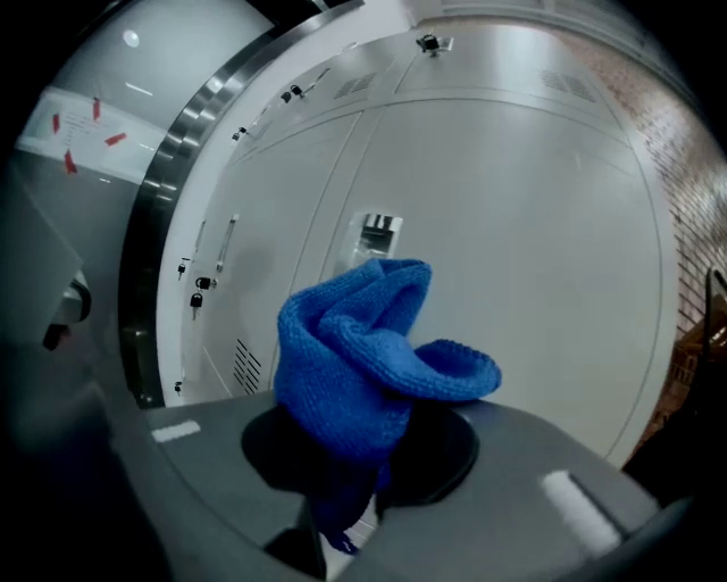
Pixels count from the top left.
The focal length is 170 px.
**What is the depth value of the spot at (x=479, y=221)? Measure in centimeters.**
8.8cm.

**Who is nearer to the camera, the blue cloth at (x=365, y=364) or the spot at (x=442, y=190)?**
The blue cloth at (x=365, y=364).

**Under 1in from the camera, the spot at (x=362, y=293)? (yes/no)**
No.

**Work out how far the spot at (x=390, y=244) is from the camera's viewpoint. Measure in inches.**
4.4in.

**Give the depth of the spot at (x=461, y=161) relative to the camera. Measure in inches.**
3.8in.

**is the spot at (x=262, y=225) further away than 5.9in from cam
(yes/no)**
Yes.

